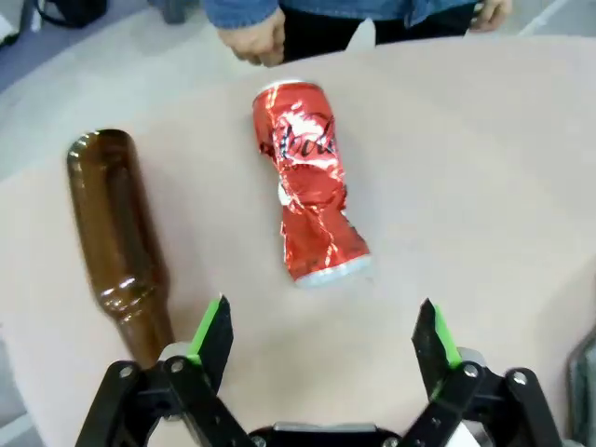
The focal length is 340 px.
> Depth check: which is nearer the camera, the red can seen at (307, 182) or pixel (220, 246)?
That's the red can seen at (307, 182).
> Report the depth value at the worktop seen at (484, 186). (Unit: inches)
Around 10.4 inches.
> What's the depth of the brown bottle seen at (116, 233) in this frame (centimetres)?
It's about 18.0 centimetres away.
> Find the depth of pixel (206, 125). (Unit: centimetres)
Its depth is about 24.6 centimetres.
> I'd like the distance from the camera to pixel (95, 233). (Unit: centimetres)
Somewhere near 17.5 centimetres.
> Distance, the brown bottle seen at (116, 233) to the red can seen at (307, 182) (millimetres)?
That's roughly 119 millimetres.
